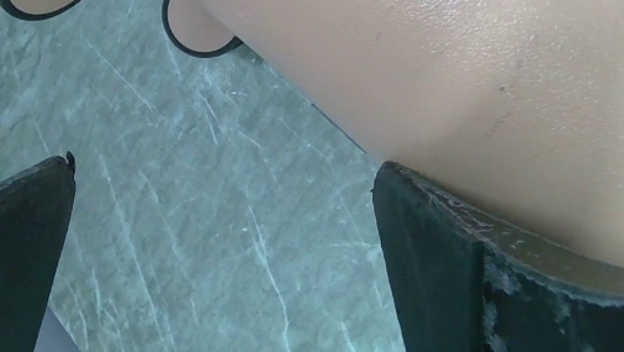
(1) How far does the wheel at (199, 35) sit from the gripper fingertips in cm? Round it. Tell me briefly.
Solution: 23 cm in a straight line.
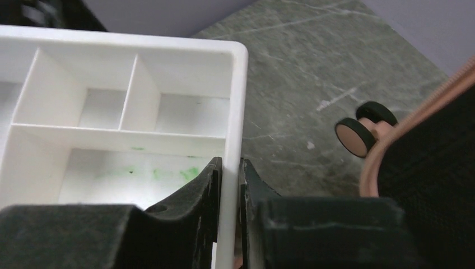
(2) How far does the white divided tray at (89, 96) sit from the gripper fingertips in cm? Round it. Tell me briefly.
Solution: 15 cm in a straight line.
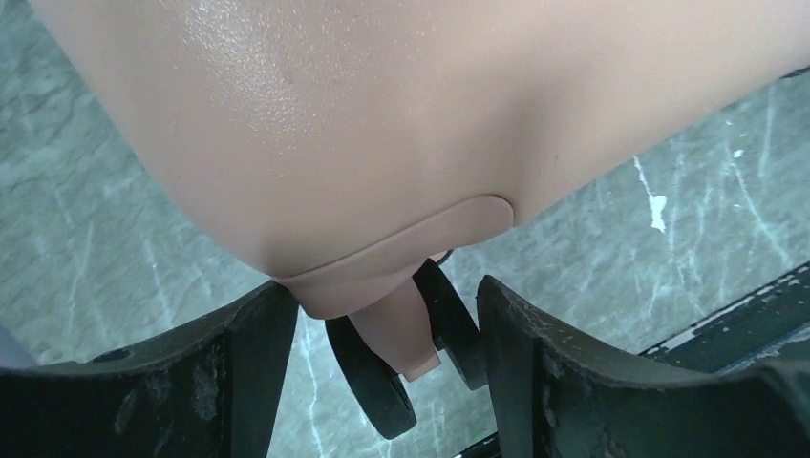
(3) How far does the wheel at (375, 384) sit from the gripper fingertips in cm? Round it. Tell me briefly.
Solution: 4 cm in a straight line.
